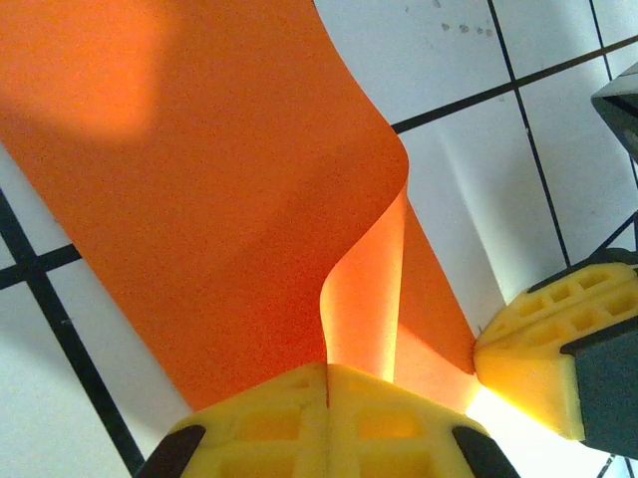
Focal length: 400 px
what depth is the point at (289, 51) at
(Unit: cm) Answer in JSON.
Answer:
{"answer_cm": 12.1}
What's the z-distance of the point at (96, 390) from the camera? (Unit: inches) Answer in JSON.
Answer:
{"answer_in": 3.5}
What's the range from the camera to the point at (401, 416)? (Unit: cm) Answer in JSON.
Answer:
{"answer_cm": 7.1}
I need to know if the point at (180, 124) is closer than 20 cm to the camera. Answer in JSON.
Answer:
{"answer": true}
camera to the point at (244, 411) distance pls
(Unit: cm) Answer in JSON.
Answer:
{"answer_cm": 7.0}
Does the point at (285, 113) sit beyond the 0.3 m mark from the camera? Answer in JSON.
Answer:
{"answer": false}
